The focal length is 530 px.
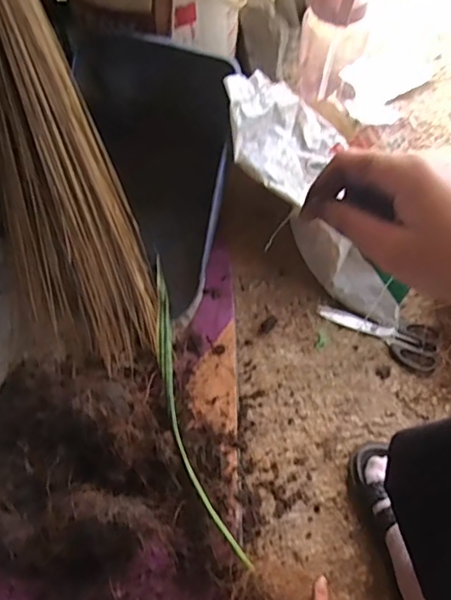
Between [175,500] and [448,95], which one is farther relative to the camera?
[448,95]

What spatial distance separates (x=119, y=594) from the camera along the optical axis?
66.1 cm

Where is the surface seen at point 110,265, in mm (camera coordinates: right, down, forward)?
(-159, -48, 739)

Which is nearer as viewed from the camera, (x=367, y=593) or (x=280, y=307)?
(x=367, y=593)

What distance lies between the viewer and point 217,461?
738 mm

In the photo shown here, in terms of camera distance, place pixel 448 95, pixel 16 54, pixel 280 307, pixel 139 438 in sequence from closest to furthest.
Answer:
pixel 16 54 → pixel 139 438 → pixel 280 307 → pixel 448 95

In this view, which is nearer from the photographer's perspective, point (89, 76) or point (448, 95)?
point (89, 76)

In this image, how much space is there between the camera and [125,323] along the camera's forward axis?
0.772 meters

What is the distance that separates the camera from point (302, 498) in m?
0.731

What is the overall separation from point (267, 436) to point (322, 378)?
0.126 metres

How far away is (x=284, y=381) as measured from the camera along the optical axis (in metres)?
0.809

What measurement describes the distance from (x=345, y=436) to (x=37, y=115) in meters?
0.594

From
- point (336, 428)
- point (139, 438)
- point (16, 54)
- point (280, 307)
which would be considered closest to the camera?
point (16, 54)

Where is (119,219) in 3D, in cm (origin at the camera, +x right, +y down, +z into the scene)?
(-14.9, -11.3, 75.4)

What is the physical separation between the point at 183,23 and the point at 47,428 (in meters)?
0.624

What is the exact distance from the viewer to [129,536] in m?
0.642

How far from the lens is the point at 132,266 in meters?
0.769

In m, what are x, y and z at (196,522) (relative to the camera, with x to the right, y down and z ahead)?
(-0.038, 0.295, 0.692)

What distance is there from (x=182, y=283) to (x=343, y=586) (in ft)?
1.670

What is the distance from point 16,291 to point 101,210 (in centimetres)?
24.0

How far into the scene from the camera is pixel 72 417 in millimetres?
694

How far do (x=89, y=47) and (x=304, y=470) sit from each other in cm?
70.9

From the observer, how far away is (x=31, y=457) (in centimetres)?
69.9
